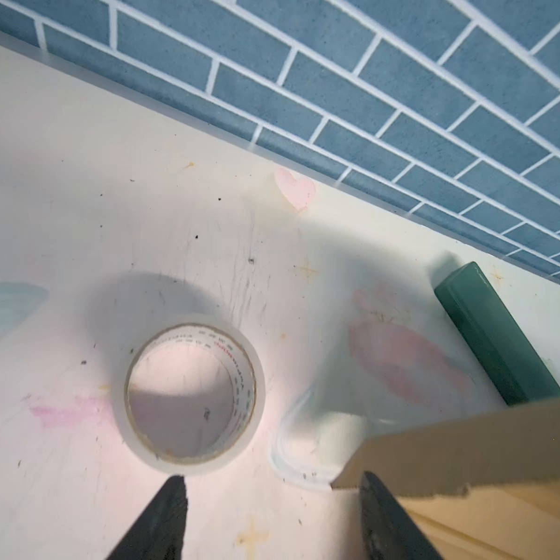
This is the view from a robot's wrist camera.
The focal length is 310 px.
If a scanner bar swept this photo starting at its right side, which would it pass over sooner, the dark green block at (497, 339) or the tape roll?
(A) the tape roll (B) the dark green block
B
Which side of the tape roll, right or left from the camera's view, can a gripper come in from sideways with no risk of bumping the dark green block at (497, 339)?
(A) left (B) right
A
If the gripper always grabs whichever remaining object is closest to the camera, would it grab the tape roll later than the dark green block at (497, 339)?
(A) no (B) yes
A
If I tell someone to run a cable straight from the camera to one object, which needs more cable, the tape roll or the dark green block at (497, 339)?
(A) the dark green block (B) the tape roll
A
